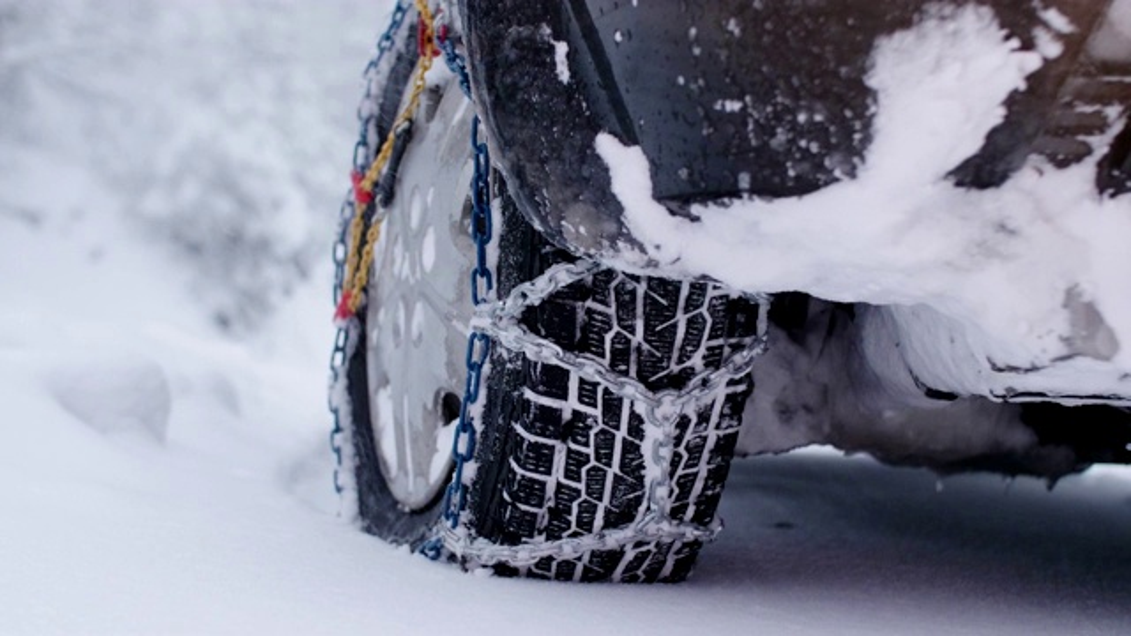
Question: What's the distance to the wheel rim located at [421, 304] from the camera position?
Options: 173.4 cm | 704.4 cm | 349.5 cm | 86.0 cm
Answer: 173.4 cm

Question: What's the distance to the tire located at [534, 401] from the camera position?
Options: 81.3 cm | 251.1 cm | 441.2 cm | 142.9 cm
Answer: 142.9 cm

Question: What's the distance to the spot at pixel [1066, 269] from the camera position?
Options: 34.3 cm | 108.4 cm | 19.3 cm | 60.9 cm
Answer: 108.4 cm

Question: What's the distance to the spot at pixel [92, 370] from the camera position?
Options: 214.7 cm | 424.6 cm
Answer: 214.7 cm

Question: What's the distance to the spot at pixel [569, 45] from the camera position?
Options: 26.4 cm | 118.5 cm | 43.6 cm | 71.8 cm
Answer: 118.5 cm

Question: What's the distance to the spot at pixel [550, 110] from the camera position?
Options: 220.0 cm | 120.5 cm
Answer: 120.5 cm

